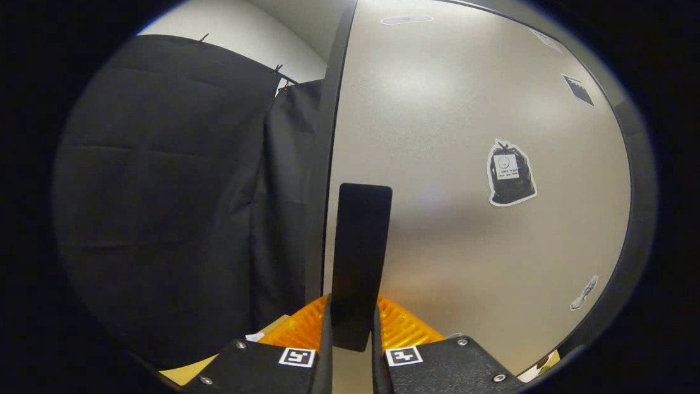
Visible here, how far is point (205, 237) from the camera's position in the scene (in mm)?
699

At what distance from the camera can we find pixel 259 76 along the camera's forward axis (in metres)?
1.004

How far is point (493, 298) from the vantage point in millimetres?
116

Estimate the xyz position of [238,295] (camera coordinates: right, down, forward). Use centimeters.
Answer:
(-50.8, 49.7, 71.1)

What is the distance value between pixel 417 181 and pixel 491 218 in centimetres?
6.5

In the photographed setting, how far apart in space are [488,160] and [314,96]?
1179mm

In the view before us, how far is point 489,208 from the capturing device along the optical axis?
0.122 metres

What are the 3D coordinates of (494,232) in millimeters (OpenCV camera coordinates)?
(108, 29, 121)

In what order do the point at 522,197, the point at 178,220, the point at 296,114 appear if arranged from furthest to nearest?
the point at 296,114 → the point at 178,220 → the point at 522,197

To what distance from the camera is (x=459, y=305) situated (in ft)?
0.409

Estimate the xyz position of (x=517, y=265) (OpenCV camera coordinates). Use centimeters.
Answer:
(13.5, 6.1, 11.2)

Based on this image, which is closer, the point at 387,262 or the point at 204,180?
the point at 387,262

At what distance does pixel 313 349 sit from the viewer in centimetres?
6.3

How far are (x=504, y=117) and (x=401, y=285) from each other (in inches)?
6.91

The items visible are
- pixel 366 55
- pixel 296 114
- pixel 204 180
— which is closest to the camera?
pixel 366 55

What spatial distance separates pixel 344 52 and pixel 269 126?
38.34 inches

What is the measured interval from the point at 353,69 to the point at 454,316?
267 millimetres

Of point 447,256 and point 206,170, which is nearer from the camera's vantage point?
point 447,256

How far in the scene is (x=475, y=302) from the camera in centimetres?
12.0

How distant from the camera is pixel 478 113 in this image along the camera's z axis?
0.123m

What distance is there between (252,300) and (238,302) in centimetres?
10.1

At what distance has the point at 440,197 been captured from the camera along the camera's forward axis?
5.29 inches

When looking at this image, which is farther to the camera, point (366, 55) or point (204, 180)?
point (204, 180)
